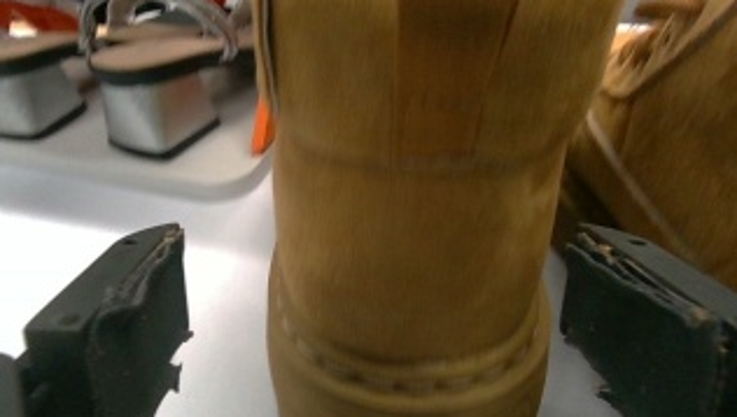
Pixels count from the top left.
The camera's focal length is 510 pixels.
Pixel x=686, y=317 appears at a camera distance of 0.070 m.
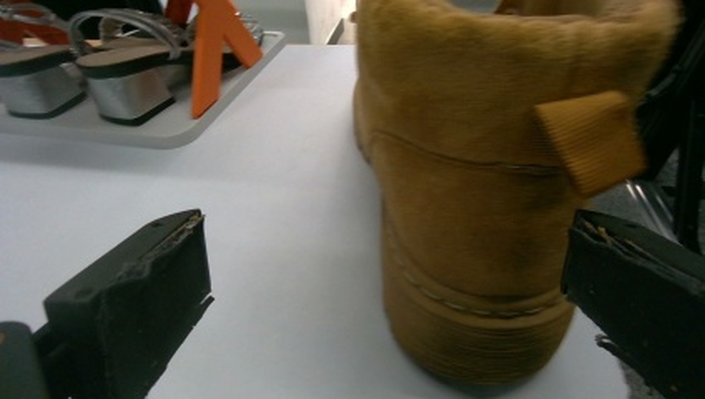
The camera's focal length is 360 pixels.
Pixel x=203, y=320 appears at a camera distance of 0.189 m.
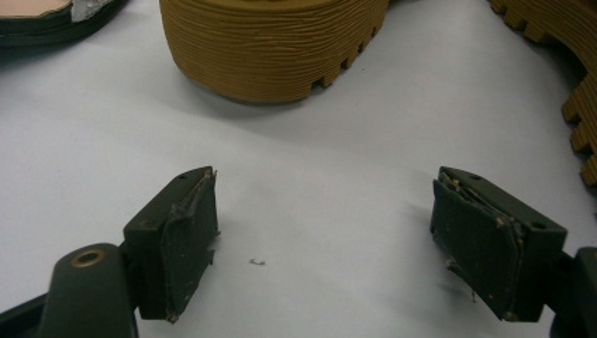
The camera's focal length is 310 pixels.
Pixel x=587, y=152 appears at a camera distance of 0.123 m.
